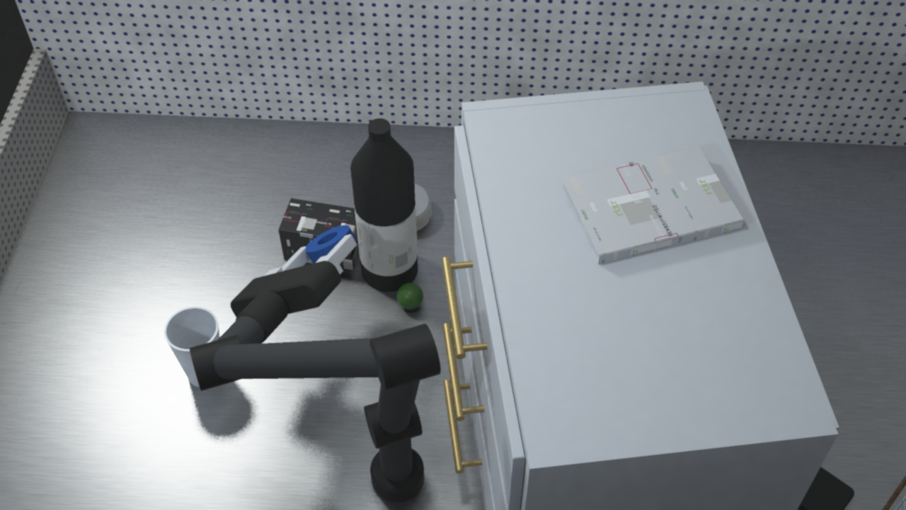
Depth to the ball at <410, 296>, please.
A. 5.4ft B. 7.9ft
A
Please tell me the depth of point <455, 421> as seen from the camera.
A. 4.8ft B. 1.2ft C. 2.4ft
A
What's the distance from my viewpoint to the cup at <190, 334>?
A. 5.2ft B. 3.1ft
A
